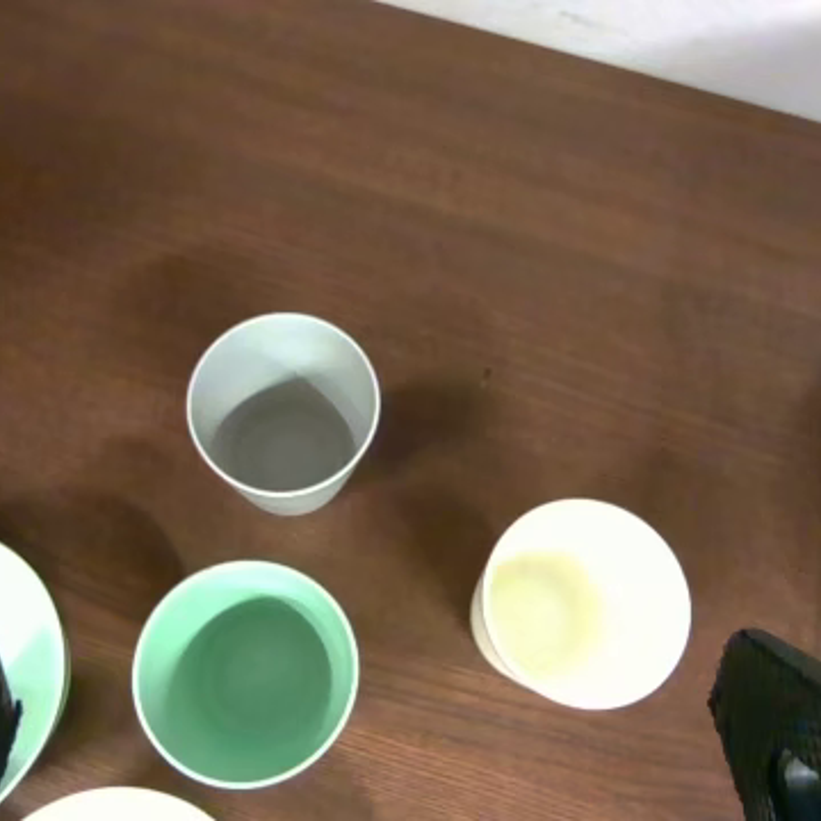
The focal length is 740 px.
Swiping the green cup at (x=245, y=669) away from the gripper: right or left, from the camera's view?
Left.
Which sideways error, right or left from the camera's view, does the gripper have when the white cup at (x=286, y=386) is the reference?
Right.
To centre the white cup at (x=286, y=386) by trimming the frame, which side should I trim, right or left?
Right.
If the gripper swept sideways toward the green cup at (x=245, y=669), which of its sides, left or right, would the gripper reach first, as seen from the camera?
Right.
